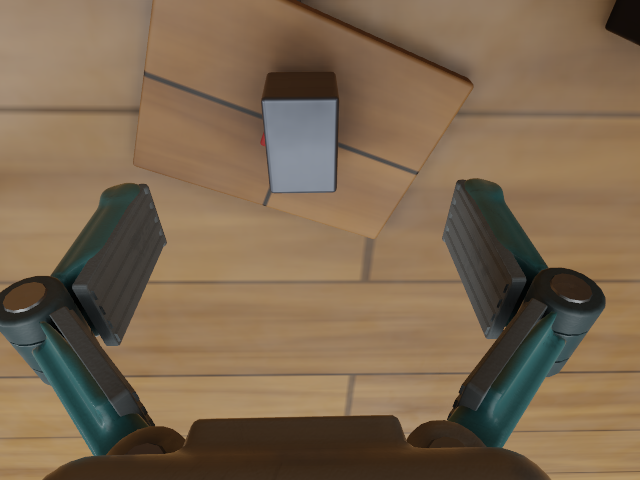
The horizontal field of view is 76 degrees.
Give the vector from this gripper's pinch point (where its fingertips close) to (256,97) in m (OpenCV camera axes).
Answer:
(-0.024, -0.055, 0.049)

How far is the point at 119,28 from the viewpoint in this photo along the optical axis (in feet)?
0.573

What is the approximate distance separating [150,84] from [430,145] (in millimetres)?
134

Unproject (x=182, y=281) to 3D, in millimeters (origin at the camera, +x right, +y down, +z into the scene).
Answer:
(-94, 28, 278)

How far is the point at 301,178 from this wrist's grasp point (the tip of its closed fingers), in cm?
4.3

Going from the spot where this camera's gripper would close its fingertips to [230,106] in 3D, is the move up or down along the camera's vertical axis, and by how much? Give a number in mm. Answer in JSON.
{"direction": "up", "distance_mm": 52}

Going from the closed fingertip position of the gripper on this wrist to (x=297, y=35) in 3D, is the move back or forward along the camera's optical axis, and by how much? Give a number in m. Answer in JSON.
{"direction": "forward", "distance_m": 0.033}

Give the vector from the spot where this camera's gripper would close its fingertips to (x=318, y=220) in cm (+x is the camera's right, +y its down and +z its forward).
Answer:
(0.4, -0.1, 9.7)

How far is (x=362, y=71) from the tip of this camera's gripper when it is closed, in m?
0.081

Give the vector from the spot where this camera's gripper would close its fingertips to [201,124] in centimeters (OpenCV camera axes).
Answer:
(-5.1, -4.5, 5.7)

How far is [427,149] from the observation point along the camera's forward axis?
8.05 inches

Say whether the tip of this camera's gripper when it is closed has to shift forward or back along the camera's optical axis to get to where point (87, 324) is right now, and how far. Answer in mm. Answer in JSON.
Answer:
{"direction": "back", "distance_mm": 32}

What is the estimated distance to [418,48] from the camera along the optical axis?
18.2cm

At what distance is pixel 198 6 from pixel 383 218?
137 millimetres

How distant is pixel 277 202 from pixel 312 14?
9.5cm

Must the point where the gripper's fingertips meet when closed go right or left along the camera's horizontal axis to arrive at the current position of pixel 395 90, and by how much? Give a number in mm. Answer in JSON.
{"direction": "right", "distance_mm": 40}

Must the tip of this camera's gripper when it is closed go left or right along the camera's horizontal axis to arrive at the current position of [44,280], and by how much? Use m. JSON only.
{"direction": "left", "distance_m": 0.059}

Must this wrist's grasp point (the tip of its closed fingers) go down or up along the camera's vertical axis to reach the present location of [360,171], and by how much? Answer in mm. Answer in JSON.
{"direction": "up", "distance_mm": 26}

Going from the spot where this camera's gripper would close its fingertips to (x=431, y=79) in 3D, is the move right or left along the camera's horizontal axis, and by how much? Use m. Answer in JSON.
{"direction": "right", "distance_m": 0.055}

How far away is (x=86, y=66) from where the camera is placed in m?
0.184
